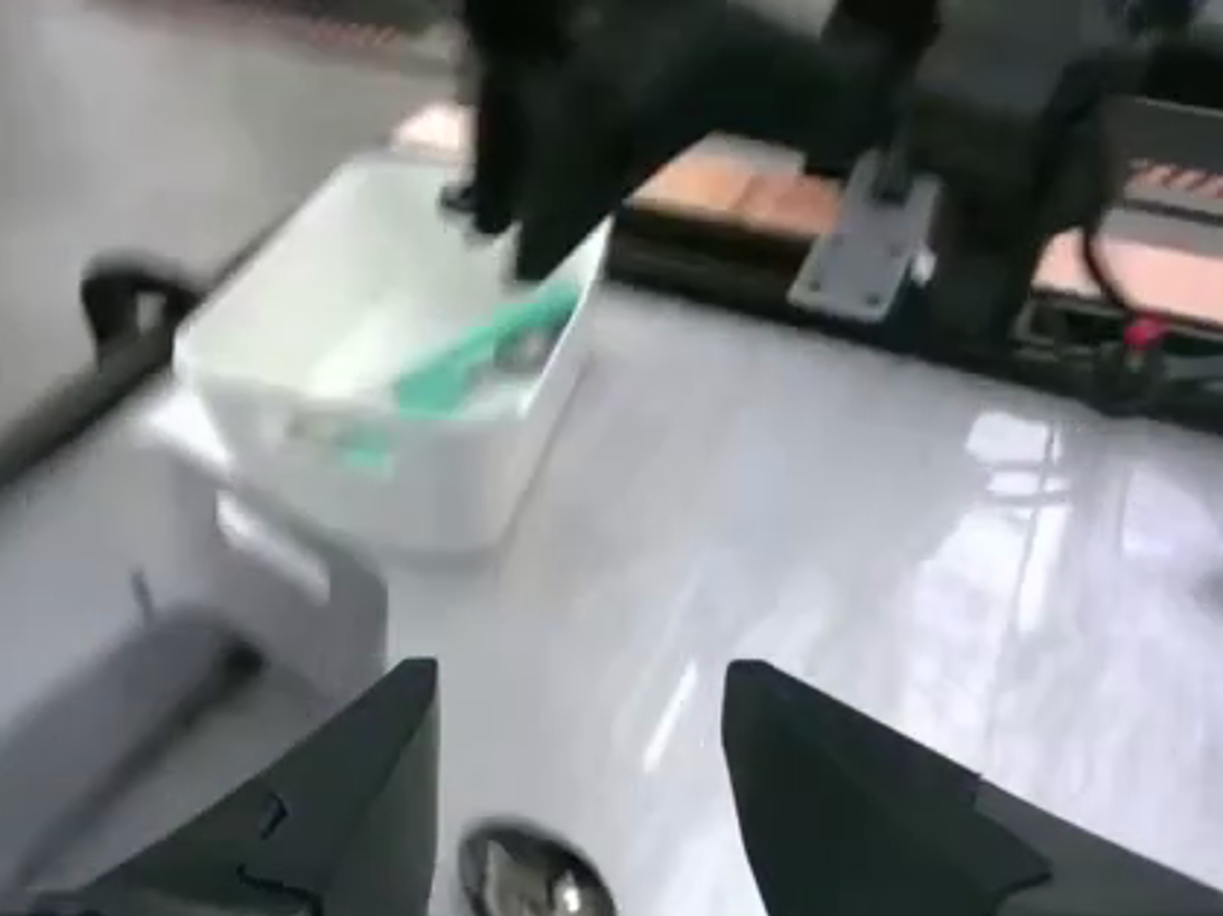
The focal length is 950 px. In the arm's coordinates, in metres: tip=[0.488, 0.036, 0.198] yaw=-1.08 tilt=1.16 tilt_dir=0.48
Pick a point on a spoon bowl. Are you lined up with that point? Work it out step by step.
Spoon bowl: at (538, 894)
Spot straight below the gripper: below the picture
Error right in the picture: about 0.002 m
Error up in the picture: about 0.066 m
Picture right, in the arm's axes = (cos(yaw), sin(yaw)) = (cos(-1.08), sin(-1.08)) = (0.471, -0.882)
Picture up, in the arm's axes = (-sin(yaw), cos(yaw)) = (0.882, 0.471)
Move = error right * picture right + error up * picture up = 0.002 * (0.471, -0.882) + 0.066 * (0.882, 0.471) = (0.059, 0.029) m
New position = tip + move = (0.488, 0.036) + (0.059, 0.029) = (0.547, 0.065) m
Distance to move = sqrt(0.059^2 + 0.029^2) = 0.066 m
Lined up (within 0.02 m)? 0.066 >= 0.02, so no
